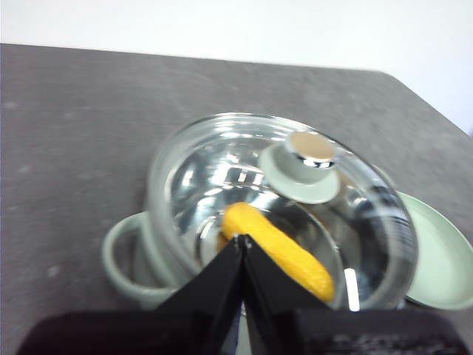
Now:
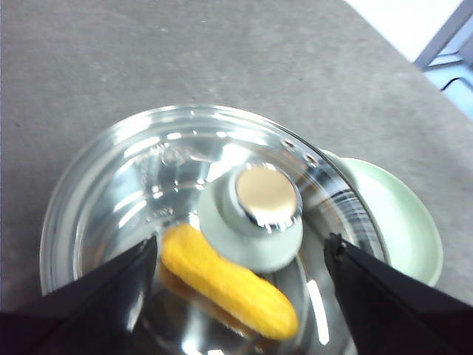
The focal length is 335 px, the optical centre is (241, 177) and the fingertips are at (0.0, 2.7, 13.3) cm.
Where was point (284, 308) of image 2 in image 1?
[321, 273]
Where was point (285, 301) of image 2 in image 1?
[322, 269]
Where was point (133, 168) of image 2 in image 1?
[212, 152]
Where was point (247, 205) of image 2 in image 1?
[298, 152]
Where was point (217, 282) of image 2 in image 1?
[265, 243]
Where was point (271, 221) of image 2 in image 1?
[315, 161]
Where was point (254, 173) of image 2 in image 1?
[304, 136]
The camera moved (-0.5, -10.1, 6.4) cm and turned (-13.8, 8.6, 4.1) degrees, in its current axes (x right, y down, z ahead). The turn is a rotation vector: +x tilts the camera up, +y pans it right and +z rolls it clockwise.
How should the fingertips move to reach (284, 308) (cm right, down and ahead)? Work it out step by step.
In image 1: (321, 273)
Lens distortion: small
Corrected for the turn = (321, 273) rotated by (13.8, -8.6, -4.1) degrees = (271, 185)
Disparity in y = 185 − 308 = -123 px
Pixels from centre = 185 − 177 = 8 px
Depth = (focal length × move down − pixels from centre × move ahead) ÷ disparity = (335 × (-10.1) − 8 × 6.4) ÷ (-123) = (-3383.5 − 51.2) ÷ (-123) = -3434.7 ÷ (-123) = 27.9 cm
Right of the camera = (x − centre x) × depth ÷ focal length = (284 − 241) × 27.9 ÷ 335 = 3.6 cm
Down from the camera = (y − centre y) × depth ÷ focal length = (308 − 177) × 27.9 ÷ 335 = 10.9 cm
From the fingertips = (right, down, depth) − fingertips = (3.6, 10.9, 27.9) − (0.0, 2.7, 13.3) = (3.6, 8.2, 14.6) cm
If I closed now, would that point be between the fingertips? no
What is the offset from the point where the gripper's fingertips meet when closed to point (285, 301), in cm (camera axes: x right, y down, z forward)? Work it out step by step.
In image 1: (322, 269)
Lens distortion: small
Corrected for the turn = (322, 269) rotated by (13.8, -8.6, -4.1) degrees = (271, 181)
Disparity in y = 181 − 301 = -120 px
Pixels from centre = 181 − 177 = 4 px
Depth = (focal length × move down − pixels from centre × move ahead) ÷ disparity = (335 × (-10.1) − 4 × 6.4) ÷ (-120) = (-3383.5 − 25.6) ÷ (-120) = -3409.1 ÷ (-120) = 28.4 cm
Right of the camera = (x − centre x) × depth ÷ focal length = (285 − 241) × 28.4 ÷ 335 = 3.7 cm
Down from the camera = (y − centre y) × depth ÷ focal length = (301 − 177) × 28.4 ÷ 335 = 10.5 cm
From the fingertips = (right, down, depth) − fingertips = (3.7, 10.5, 28.4) − (0.0, 2.7, 13.3) = (3.7, 7.8, 15.1) cm
If I closed now, would that point be between the fingertips? no
